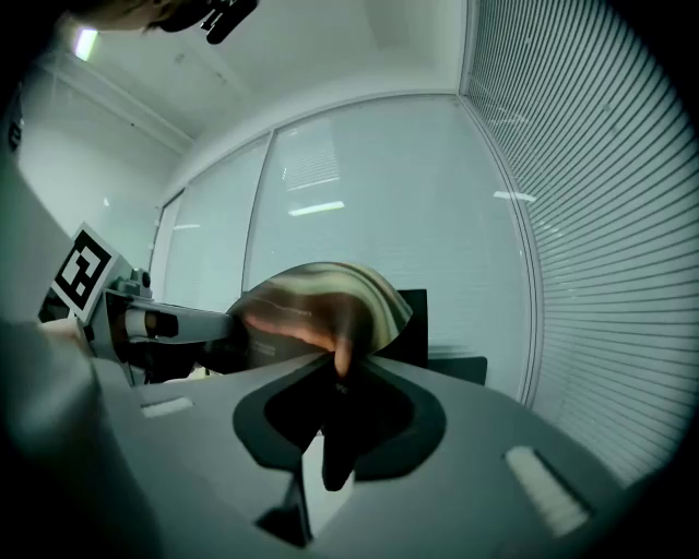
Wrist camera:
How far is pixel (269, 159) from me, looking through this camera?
I'd estimate 80.5 centimeters.

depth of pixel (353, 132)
Looks like 67.1 centimeters.

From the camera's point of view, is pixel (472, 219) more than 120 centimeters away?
no

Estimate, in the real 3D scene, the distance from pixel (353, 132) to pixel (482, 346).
106.0 centimeters or so.

